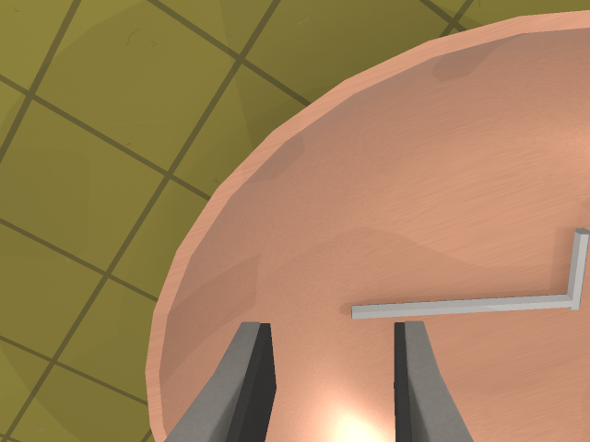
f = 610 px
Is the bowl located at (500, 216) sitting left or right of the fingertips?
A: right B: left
A: right
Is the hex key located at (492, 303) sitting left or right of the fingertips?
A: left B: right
B: right
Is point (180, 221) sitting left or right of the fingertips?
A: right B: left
B: left
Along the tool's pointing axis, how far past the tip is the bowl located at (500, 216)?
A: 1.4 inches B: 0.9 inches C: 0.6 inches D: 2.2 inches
D: 2.2 inches
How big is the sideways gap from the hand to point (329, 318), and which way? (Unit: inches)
left by 0.2 inches
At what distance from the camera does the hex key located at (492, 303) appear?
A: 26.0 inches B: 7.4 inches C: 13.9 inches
B: 7.4 inches
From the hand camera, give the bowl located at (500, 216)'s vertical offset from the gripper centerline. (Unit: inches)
up by 0.3 inches
